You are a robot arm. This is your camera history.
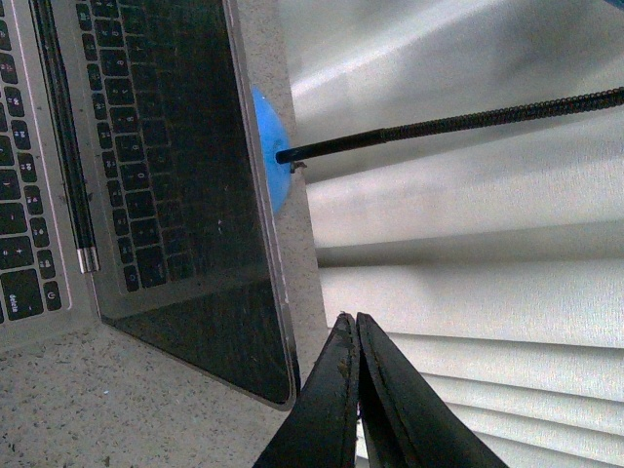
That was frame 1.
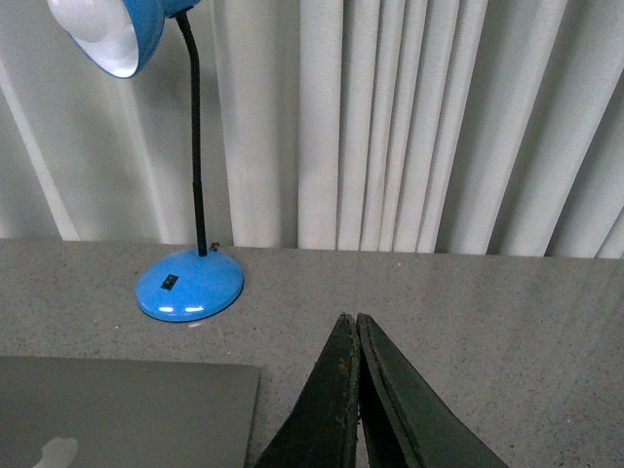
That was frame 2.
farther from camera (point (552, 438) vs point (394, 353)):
Point (552, 438).
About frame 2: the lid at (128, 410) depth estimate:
35.1 centimeters.
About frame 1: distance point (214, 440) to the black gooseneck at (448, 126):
29.8 centimeters.
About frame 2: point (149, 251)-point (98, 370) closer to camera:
Point (98, 370).
